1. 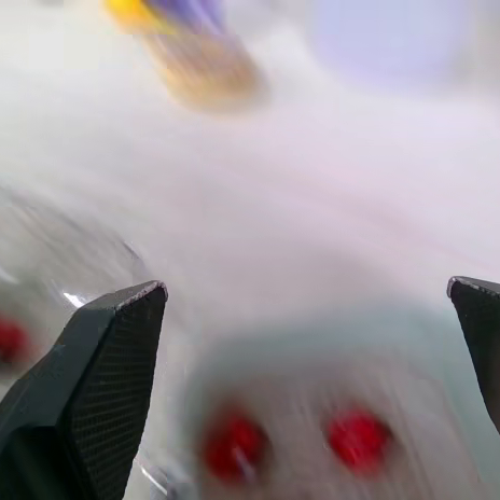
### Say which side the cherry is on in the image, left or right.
right

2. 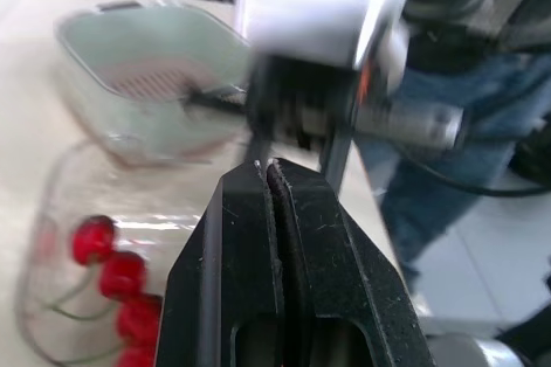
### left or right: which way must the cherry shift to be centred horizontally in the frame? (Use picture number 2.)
right

